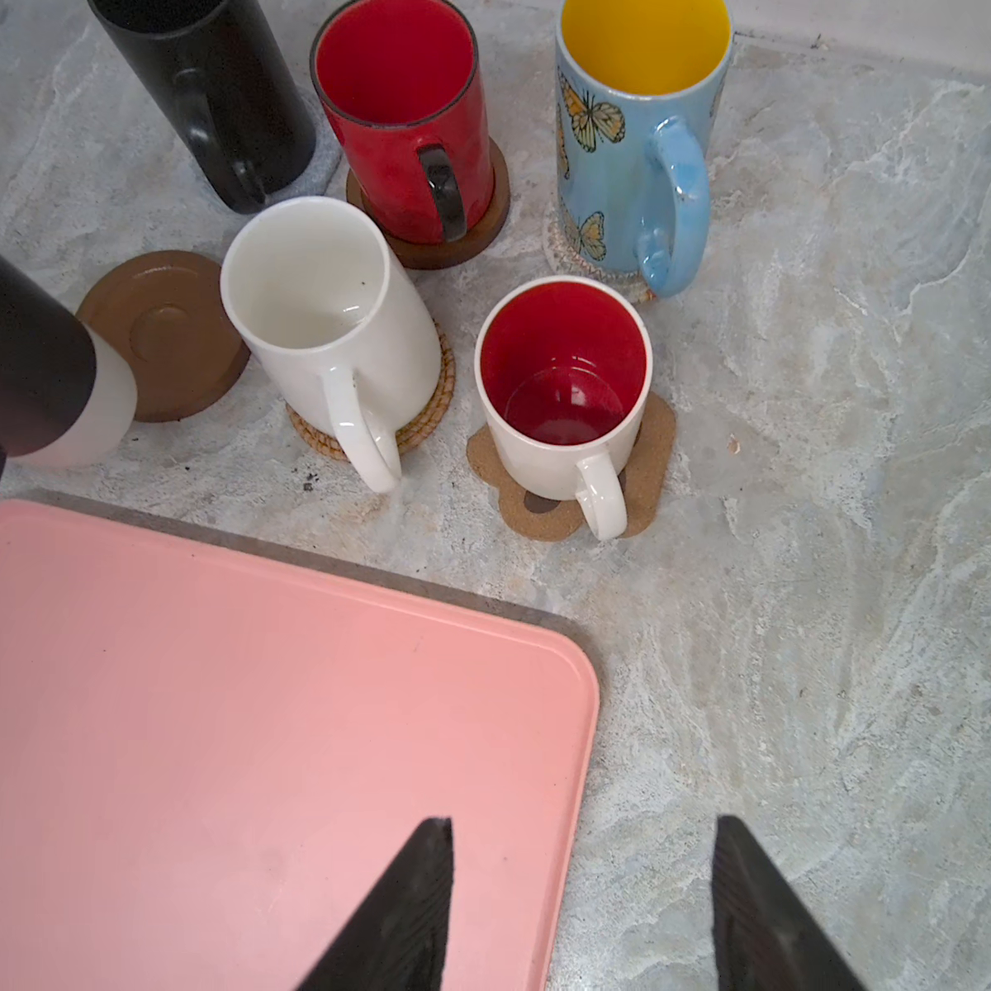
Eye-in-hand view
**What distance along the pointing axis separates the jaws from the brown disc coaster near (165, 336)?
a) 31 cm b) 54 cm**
a

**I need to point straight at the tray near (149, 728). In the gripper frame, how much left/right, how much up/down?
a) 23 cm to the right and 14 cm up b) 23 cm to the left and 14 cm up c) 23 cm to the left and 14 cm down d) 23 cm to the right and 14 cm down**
c

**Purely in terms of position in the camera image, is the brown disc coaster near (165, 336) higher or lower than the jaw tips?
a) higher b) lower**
a

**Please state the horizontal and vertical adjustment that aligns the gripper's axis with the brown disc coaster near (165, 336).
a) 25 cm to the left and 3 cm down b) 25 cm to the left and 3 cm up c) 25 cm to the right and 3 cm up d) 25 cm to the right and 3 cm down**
b

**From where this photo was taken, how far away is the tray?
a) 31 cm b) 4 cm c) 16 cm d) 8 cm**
a

